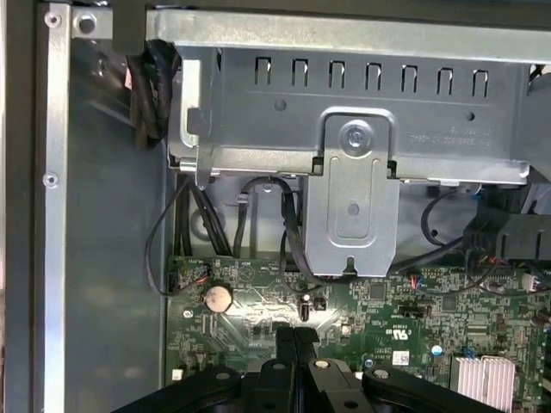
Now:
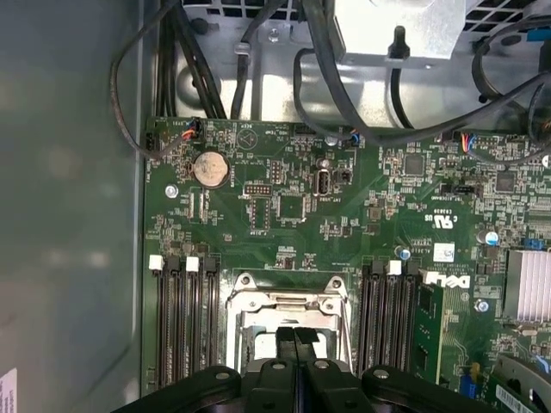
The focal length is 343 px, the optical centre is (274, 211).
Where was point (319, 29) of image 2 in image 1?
[296, 249]
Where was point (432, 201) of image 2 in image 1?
[391, 319]
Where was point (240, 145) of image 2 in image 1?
[241, 278]
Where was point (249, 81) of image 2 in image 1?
[248, 220]
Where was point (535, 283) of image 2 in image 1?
[470, 385]
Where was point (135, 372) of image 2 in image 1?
out of view
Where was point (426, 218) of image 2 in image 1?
[387, 331]
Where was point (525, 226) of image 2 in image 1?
[465, 337]
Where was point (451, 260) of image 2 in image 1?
[406, 363]
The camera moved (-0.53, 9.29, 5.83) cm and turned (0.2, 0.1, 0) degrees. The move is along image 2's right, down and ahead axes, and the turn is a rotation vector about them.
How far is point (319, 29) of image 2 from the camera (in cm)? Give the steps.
Same point in image 1: (296, 249)
Lens distortion: small
Without the rotation = (296, 249) rotated by (-0.2, -0.1, 0) degrees = (295, 250)
Parallax in y = 250 − 29 = 221 px
Pixels from centre = 250 − 211 = 39 px
Depth = (focal length × move down − pixels from centre × move ahead) / parallax = (343 × 9.29 − 39 × 5.83) / 221 = (3186.47 − 227.37) / 221 = 2959.1 / 221 = 13.4 cm
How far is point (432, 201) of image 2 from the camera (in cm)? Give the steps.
Same point in image 1: (391, 319)
Lens distortion: small
Without the rotation = (391, 319) rotated by (-0.2, -0.1, 0) degrees = (390, 320)
Parallax in y = 320 − 201 = 119 px
Pixels from centre = 320 − 211 = 109 px
Depth = (focal length × move down − pixels from centre × move ahead) / parallax = (343 × 9.29 − 109 × 5.83) / 119 = (3186.47 − 635.47) / 119 = 2551 / 119 = 21.4 cm
